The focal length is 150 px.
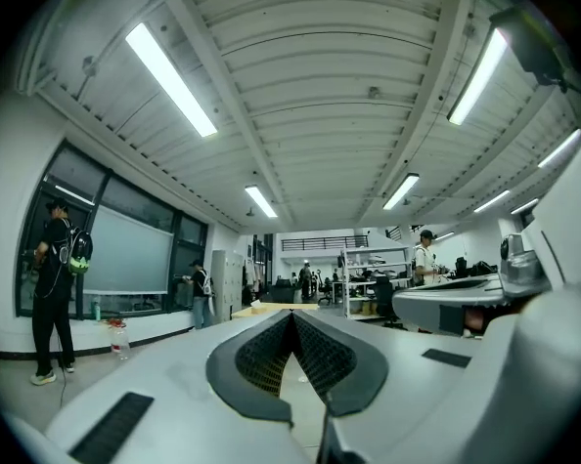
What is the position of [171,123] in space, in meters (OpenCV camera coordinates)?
(-1.366, -1.281, 1.221)

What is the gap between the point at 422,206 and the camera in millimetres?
3153

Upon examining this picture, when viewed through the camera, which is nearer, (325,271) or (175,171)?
(175,171)

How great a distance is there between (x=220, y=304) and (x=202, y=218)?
2015 millimetres

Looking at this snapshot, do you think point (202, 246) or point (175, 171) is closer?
point (175, 171)

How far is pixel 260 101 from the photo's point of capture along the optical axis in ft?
3.861

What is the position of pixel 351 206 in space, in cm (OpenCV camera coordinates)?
(145.3, -61.2, 337.4)

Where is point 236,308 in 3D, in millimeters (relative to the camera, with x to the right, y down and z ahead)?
(-1352, 1900, 3305)

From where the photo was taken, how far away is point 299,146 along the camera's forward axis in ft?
5.787

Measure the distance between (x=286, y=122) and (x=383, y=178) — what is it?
174.7 centimetres

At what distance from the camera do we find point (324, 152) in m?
1.867

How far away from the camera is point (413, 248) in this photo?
337.2 cm

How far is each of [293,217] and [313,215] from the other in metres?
0.522

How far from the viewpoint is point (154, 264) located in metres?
2.035

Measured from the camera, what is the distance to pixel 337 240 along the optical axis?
5.942 metres

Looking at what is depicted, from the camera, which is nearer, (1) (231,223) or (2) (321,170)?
(2) (321,170)

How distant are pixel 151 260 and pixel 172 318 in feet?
3.594

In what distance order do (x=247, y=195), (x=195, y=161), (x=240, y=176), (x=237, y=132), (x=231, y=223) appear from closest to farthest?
1. (x=237, y=132)
2. (x=195, y=161)
3. (x=240, y=176)
4. (x=247, y=195)
5. (x=231, y=223)

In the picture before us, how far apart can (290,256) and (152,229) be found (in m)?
4.712

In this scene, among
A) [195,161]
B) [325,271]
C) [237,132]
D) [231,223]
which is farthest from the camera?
[325,271]

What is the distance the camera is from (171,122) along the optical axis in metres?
1.207

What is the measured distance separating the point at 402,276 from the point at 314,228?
107.67 inches

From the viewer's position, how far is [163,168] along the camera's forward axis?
187.5 centimetres
